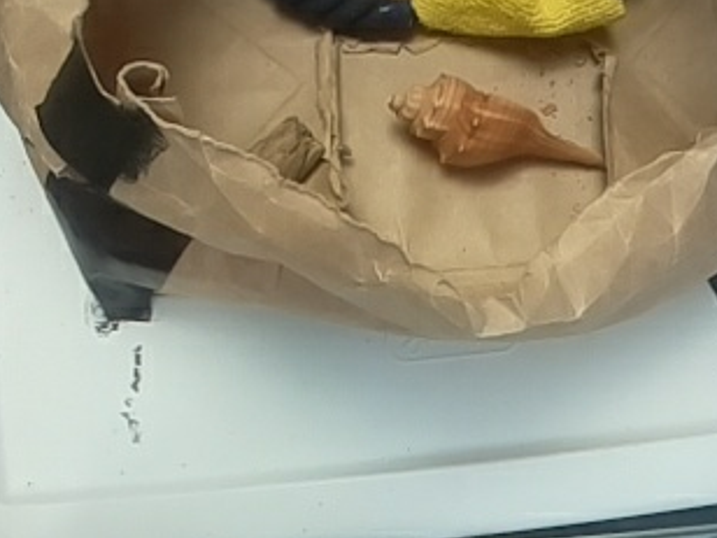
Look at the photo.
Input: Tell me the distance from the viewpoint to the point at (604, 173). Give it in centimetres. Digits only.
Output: 29.2
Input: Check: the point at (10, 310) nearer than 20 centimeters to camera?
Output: No
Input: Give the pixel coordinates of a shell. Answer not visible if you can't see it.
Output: (490, 124)
